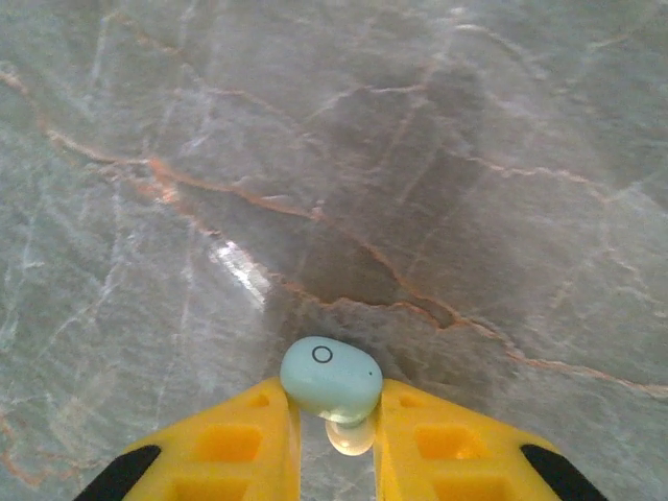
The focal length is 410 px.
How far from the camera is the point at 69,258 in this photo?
0.319 feet

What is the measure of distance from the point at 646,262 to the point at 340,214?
0.196 ft

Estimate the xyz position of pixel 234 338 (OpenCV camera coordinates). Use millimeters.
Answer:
(-24, 22, 96)

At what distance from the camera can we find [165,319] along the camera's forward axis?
0.320 feet

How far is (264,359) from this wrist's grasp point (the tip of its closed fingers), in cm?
2.0

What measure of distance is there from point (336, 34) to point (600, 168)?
0.06 m

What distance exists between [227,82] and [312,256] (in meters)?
0.04

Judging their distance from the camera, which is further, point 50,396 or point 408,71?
point 50,396

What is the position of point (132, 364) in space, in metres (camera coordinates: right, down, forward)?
(-0.052, 0.030, 0.103)

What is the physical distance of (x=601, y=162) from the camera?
0.243 feet

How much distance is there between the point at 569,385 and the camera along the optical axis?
0.09m

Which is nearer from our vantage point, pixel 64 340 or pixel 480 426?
pixel 480 426

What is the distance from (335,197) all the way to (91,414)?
0.296ft

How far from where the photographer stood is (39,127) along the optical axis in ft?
0.29

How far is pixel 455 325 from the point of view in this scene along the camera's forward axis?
3.41 inches

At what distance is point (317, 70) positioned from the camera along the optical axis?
78 mm

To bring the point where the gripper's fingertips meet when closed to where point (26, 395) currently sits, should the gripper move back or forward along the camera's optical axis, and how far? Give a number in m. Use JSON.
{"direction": "forward", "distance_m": 0.018}

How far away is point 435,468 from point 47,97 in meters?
0.10

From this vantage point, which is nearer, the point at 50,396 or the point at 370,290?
the point at 370,290

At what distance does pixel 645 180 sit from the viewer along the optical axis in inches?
2.91

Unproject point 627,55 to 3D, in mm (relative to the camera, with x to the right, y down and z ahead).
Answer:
(50, -33, 69)

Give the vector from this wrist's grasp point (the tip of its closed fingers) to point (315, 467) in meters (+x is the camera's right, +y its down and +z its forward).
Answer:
(-0.006, 0.020, 0.009)

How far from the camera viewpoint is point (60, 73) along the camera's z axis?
0.281 feet

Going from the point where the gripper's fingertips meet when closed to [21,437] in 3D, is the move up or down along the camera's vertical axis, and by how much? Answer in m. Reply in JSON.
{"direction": "down", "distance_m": 0.019}

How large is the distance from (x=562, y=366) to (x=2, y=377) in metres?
0.14
